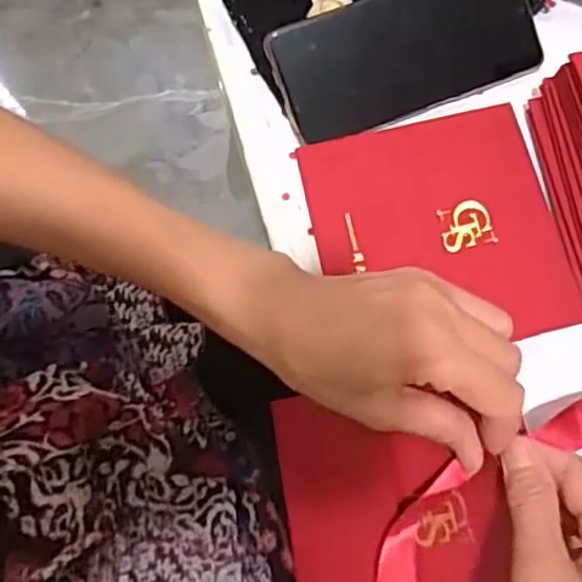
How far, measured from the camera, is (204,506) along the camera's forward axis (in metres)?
0.506

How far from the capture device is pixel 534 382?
408mm

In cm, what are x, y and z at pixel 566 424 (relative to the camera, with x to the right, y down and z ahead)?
(13.8, 6.4, 36.4)

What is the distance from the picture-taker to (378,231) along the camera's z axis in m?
0.415

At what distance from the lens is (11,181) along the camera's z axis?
0.339 metres

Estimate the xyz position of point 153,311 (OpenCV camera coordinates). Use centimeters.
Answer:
(-9.3, 0.9, 52.1)

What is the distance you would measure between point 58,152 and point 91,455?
0.205m

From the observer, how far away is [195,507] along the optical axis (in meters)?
0.502

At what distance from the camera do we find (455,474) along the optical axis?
0.368m

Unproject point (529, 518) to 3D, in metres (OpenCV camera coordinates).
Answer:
(0.101, 0.092, 0.319)

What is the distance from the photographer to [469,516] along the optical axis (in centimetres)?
37.9

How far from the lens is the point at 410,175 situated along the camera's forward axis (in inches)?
16.36

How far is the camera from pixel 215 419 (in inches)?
21.06
